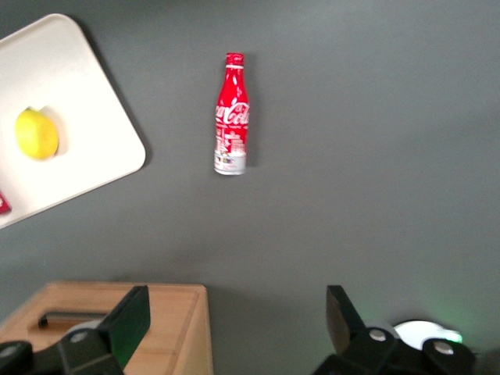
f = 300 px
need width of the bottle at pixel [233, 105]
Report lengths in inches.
Roughly 2.0 in
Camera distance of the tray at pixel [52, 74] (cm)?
Roughly 48.1 cm
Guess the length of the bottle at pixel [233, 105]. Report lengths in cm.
Roughly 18.5 cm
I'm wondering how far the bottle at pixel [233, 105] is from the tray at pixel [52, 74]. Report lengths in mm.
Roughly 300 mm
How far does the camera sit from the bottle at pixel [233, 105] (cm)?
Roughly 45.7 cm
